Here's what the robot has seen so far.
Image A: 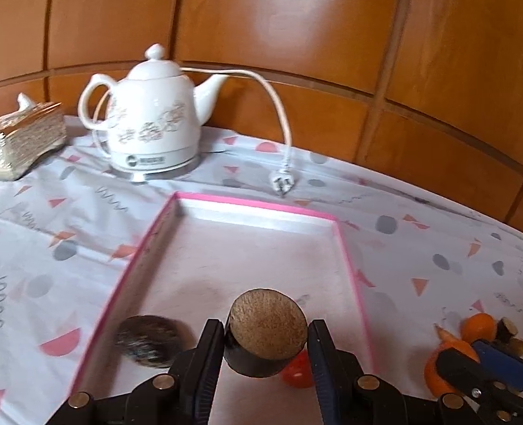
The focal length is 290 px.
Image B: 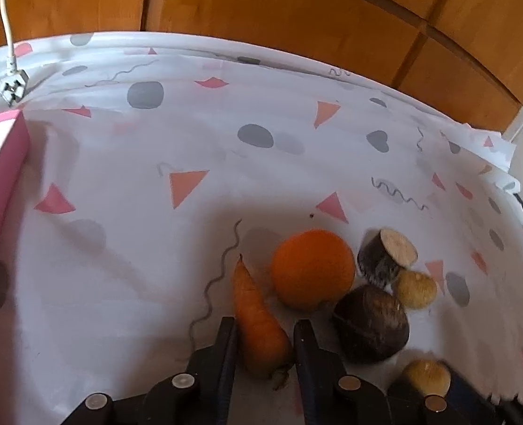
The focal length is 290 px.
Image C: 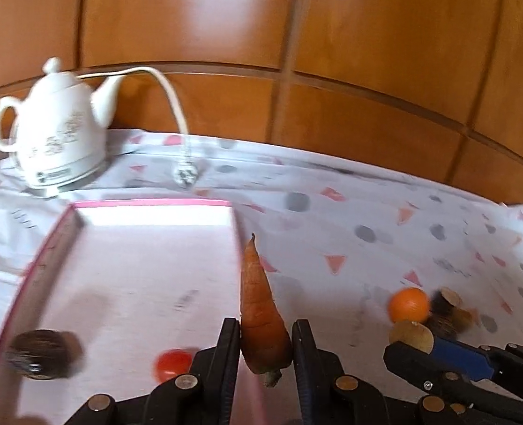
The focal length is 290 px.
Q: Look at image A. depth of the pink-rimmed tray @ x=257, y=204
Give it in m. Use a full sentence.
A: By my estimate, the pink-rimmed tray @ x=257, y=204 is 0.323 m from the camera.
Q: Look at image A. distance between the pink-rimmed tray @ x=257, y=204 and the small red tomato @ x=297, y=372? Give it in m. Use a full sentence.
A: The 3D distance between the pink-rimmed tray @ x=257, y=204 and the small red tomato @ x=297, y=372 comes to 0.197 m.
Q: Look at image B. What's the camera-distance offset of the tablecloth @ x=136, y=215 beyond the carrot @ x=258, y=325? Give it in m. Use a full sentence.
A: Seen from the camera, the tablecloth @ x=136, y=215 lies further off than the carrot @ x=258, y=325 by about 0.038 m.
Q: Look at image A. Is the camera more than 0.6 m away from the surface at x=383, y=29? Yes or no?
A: no
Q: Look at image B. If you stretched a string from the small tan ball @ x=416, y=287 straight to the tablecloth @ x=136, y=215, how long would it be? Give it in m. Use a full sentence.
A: Between the small tan ball @ x=416, y=287 and the tablecloth @ x=136, y=215, the distance is 0.167 m.
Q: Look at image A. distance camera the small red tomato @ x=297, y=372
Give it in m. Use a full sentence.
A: The distance between the lens and the small red tomato @ x=297, y=372 is 0.162 m.
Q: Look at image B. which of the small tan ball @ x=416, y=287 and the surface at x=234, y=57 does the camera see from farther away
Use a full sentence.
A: Between the small tan ball @ x=416, y=287 and the surface at x=234, y=57, the one lying at greater depth is the surface at x=234, y=57.
